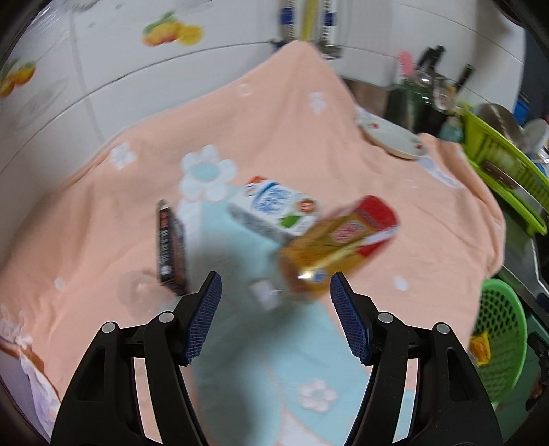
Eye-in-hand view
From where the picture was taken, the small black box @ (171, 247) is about 221 millimeters away.
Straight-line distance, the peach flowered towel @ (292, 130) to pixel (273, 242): 215 millimeters.
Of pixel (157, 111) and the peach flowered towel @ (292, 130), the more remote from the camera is the peach flowered towel @ (292, 130).
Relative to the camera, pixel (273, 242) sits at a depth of 273 millimeters.
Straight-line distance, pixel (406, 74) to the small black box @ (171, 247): 730 millimeters.
